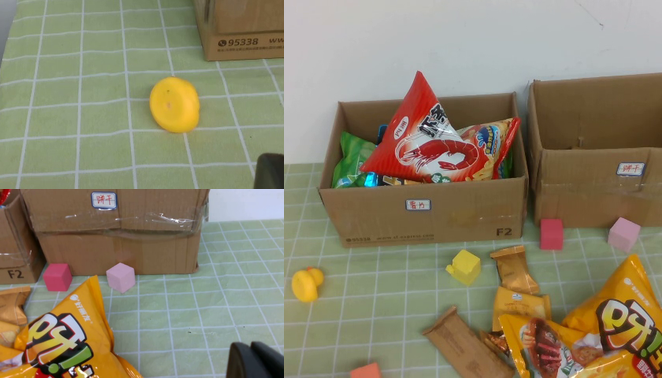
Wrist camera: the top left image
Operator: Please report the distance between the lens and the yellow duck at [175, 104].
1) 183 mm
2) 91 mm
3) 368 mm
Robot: 3) 368 mm
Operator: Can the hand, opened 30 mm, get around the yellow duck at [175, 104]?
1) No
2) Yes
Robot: 1) No
